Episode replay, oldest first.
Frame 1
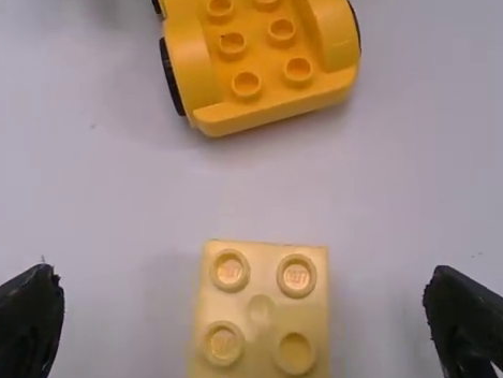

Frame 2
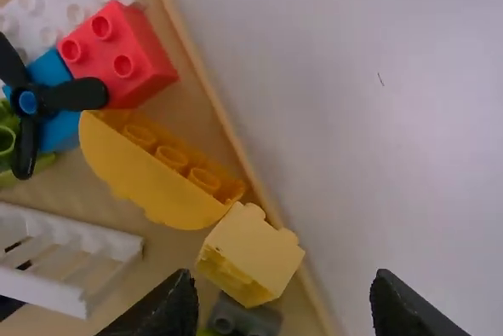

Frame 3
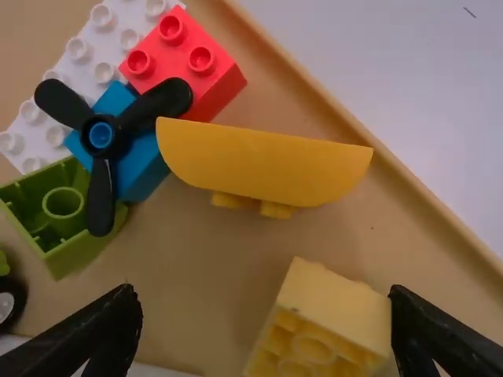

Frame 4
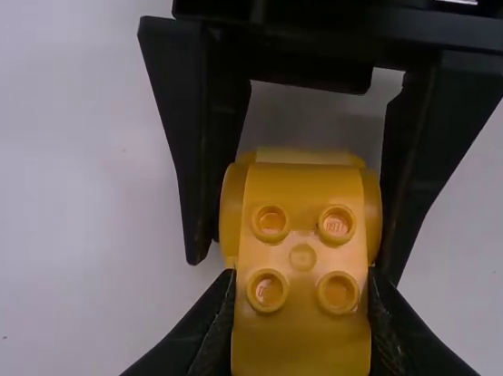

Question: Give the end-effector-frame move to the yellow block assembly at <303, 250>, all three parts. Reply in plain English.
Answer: The fingertips need to go 2 millimeters right, 13 millimeters up and 1 millimeter forward.

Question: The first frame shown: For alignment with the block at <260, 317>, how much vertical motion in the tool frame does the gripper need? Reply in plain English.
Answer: About 6 millimeters down.

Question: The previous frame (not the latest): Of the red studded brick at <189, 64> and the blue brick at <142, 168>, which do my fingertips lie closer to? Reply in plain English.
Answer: Pretty sure it's the blue brick.

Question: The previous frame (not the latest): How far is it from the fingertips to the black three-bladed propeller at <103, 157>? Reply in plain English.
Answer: 71 millimeters.

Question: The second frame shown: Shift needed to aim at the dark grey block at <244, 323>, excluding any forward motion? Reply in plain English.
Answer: Roughly 16 millimeters left and 50 millimeters down.

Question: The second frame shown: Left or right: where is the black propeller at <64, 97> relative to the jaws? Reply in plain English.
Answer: The black propeller at <64, 97>? left.

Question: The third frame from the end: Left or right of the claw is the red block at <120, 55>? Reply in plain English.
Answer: Left, I think.

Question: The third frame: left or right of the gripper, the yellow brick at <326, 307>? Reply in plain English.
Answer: The yellow brick at <326, 307>? right.

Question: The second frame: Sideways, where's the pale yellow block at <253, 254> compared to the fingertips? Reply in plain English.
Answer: It comes to 10 millimeters left.

